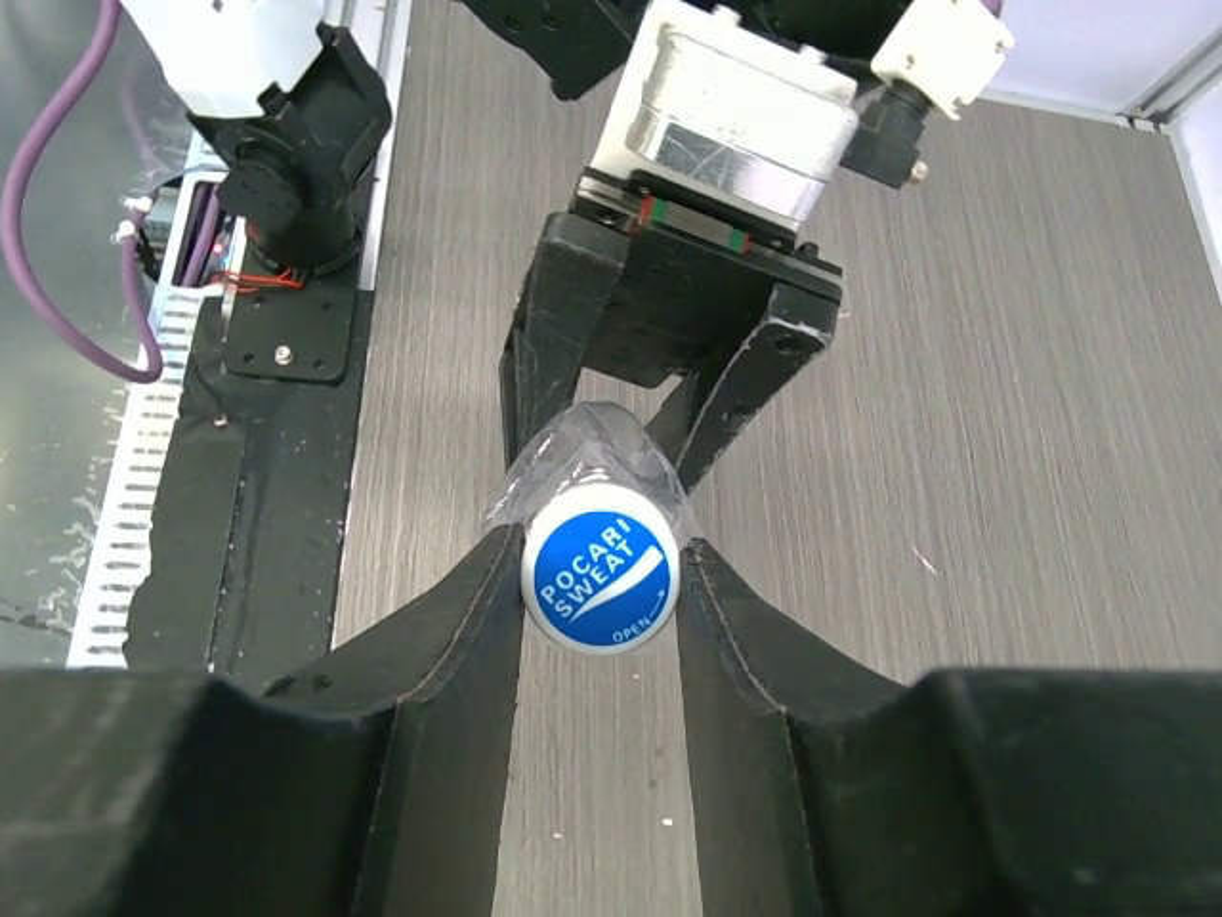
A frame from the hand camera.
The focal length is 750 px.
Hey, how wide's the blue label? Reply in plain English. The estimated width of the blue label is 0.9 inches.
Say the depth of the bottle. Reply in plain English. In this image, the depth of the bottle is roughly 5.1 inches.
